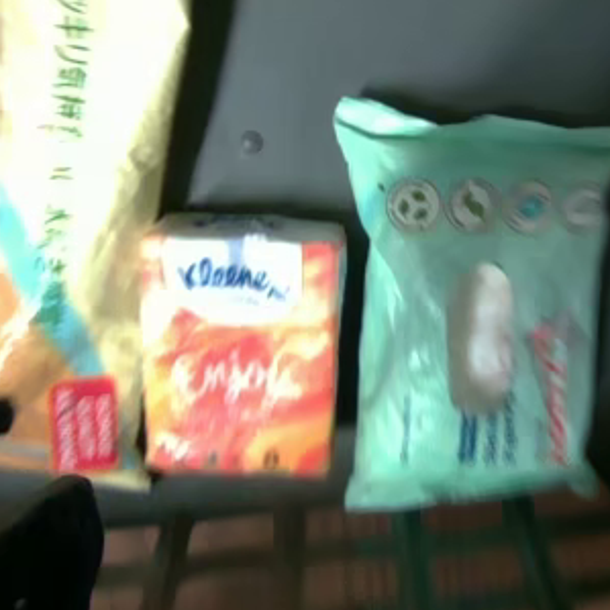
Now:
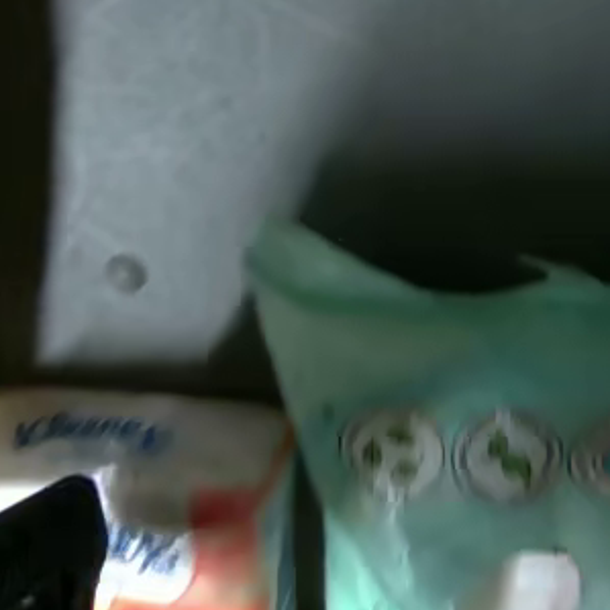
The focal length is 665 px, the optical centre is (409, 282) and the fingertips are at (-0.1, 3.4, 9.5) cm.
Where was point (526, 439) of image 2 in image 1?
[481, 193]
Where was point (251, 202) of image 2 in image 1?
[324, 103]
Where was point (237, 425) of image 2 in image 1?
[315, 224]
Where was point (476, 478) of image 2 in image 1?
[457, 216]
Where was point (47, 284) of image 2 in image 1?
[203, 152]
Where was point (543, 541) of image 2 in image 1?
[483, 255]
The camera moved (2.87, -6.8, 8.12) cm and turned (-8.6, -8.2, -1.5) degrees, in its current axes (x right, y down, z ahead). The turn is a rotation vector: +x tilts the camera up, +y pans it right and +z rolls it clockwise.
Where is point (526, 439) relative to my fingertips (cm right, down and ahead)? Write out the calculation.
Same point in image 1: (481, 193)
Lens distortion: small
With the camera's turn undone = (481, 193) rotated by (8.6, 8.2, 1.5) degrees = (588, 88)
Parallax in y = 88 - 439 = -351 px
Pixels from centre = 88 - 282 = -194 px
Depth = (focal length · move down - pixels from centre · move ahead) / parallax = (665 · (-6.8) - (-194) · 8.12) / (-351) = (-4522 - (-1575.28)) / (-351) = -2946.72 / (-351) = 8.4 cm
Right of the camera = (x - centre x) · depth / focal length = (526 - 409) · 8.4 / 665 = 1.5 cm
Down from the camera = (y - centre y) · depth / focal length = (439 - 282) · 8.4 / 665 = 2.0 cm
Offset = (right, down, depth) - fingertips = (1.5, 2.0, 8.4) - (-0.1, 3.4, 9.5) = (1.6, -1.4, -1.1) cm
Between the fingers? maybe
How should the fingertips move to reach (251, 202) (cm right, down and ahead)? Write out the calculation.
Same point in image 1: (324, 103)
Lens distortion: small
With the camera's turn undone = (324, 103) rotated by (8.6, 8.2, 1.5) degrees = (424, -9)
Parallax in y = -9 - 202 = -211 px
Pixels from centre = -9 - 282 = -291 px
Depth = (focal length · move down - pixels from centre · move ahead) / parallax = (665 · (-6.8) - (-291) · 8.12) / (-211) = (-4522 - (-2362.92)) / (-211) = -2159.08 / (-211) = 10.2 cm
Right of the camera = (x - centre x) · depth / focal length = (251 - 409) · 10.2 / 665 = -2.4 cm
Down from the camera = (y - centre y) · depth / focal length = (202 - 282) · 10.2 / 665 = -1.2 cm
Offset = (right, down, depth) - fingertips = (-2.4, -1.2, 10.2) - (-0.1, 3.4, 9.5) = (-2.3, -4.6, 0.7) cm
Between the fingers? no
